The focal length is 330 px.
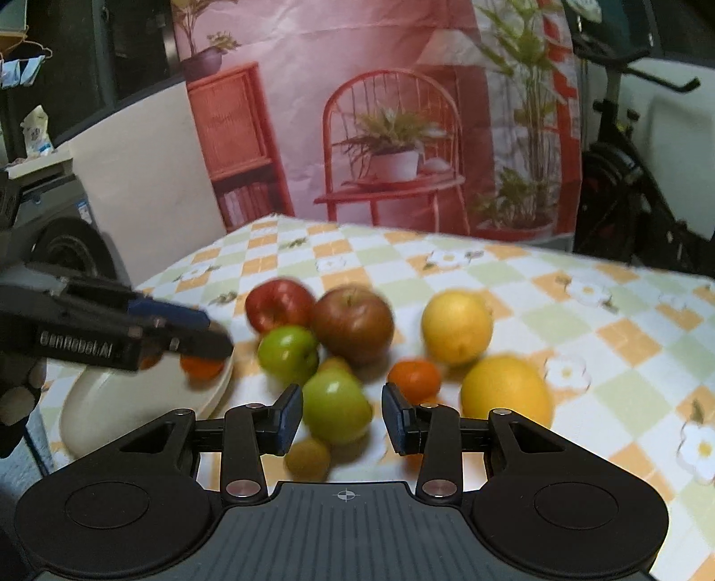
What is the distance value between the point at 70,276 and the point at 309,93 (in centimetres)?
81.0

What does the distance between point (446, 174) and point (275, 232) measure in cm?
59.3

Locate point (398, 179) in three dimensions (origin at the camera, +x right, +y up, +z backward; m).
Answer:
(0.162, 0.387, -0.909)

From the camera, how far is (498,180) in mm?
930

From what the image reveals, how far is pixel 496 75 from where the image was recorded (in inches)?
29.17

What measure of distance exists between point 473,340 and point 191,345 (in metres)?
0.181

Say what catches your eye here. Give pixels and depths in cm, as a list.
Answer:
- green apple (336,411): 18.6 cm
- washing machine (63,237): 84.6 cm

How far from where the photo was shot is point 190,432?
0.260ft

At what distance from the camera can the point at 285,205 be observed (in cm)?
90.7

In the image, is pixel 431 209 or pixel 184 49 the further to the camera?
pixel 431 209

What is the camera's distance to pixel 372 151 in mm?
858

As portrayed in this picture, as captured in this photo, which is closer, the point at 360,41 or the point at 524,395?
the point at 524,395

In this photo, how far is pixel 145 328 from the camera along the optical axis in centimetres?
14.4

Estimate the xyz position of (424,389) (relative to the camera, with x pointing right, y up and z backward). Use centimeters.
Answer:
(5.3, -5.0, -20.9)

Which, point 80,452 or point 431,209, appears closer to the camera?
point 80,452

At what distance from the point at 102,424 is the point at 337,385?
23.6 cm

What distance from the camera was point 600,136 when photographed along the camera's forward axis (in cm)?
82.6

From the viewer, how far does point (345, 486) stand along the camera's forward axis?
6.1 cm
